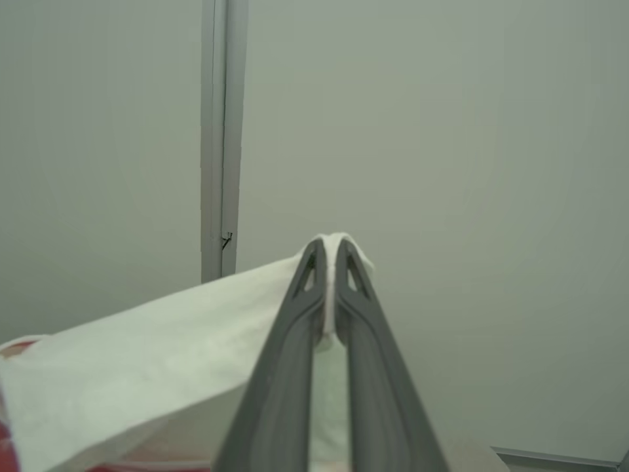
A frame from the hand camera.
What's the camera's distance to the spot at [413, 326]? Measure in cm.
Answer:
64.6
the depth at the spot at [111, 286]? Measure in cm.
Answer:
65.8
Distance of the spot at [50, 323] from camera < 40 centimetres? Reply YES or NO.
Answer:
NO
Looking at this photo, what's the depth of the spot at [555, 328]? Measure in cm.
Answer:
62.4
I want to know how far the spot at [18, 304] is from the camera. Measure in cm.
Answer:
68.5
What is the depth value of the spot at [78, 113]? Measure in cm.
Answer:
55.0
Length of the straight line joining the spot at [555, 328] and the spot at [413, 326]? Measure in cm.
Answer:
29.6
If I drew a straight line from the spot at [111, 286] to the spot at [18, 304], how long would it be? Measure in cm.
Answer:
22.0
